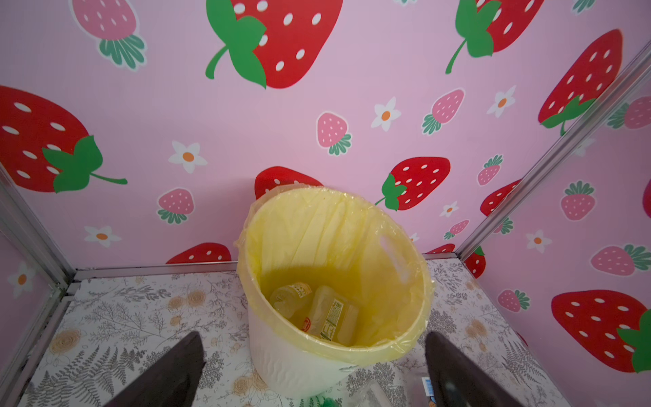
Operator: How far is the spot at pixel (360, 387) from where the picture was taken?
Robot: 48.1 centimetres
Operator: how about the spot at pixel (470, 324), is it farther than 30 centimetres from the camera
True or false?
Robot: true
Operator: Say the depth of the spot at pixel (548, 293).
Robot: 65.1 centimetres
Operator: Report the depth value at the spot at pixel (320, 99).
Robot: 41.3 centimetres
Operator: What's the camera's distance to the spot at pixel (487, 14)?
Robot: 38.1 centimetres
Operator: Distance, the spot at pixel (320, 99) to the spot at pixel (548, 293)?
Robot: 80.9 centimetres
